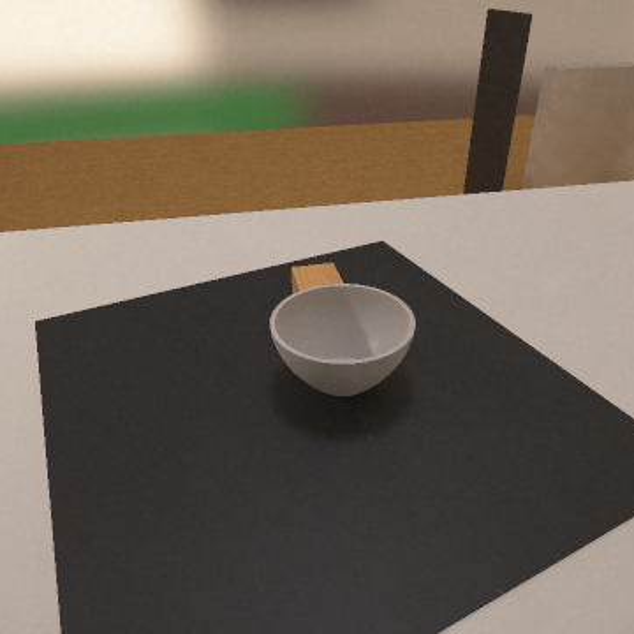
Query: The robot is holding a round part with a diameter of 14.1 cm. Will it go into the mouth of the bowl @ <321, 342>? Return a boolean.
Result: false
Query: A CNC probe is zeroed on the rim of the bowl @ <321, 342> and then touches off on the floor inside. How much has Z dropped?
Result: 5.0 cm
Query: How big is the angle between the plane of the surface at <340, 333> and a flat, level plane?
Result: 54°
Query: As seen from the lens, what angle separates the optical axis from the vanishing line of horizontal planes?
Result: 33°
